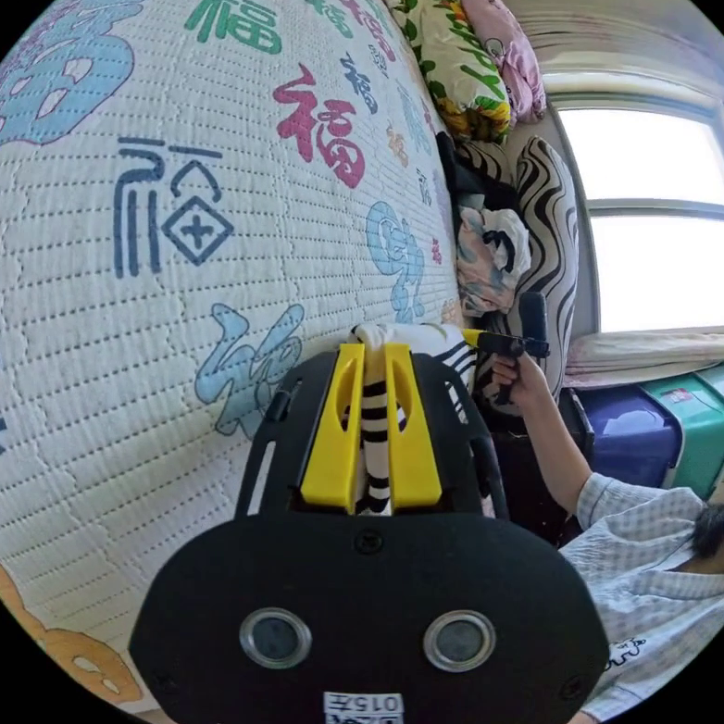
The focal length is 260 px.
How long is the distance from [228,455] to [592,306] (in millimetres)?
1400

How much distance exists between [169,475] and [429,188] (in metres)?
0.518

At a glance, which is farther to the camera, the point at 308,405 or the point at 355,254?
the point at 355,254

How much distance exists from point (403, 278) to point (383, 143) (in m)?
0.179

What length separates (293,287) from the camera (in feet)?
0.522

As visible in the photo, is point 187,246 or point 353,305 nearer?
point 187,246

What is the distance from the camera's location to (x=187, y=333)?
0.107 metres

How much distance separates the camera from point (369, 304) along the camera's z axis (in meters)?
0.235

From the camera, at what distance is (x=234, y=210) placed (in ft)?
0.390

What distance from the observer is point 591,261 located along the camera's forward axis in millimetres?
856

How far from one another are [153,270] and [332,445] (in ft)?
0.348

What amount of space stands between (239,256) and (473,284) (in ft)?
1.871

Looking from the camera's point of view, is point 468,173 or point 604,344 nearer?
point 468,173

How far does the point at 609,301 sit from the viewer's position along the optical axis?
3.218ft

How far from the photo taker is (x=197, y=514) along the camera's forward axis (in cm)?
10.7

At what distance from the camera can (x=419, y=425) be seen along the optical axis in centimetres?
8.1

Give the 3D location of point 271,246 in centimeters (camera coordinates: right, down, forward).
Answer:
(-5.5, -6.8, 14.2)

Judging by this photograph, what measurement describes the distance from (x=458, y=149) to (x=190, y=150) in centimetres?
107.6

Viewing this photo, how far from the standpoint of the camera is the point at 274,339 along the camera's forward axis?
0.493 ft

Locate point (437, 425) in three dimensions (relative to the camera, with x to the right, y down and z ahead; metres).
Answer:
(0.024, 0.021, 0.080)

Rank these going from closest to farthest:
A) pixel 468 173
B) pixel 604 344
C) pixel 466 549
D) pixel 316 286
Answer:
pixel 466 549, pixel 316 286, pixel 468 173, pixel 604 344

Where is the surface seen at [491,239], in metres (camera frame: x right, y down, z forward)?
(0.315, -0.295, 0.538)

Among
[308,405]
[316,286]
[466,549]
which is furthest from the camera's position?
[316,286]
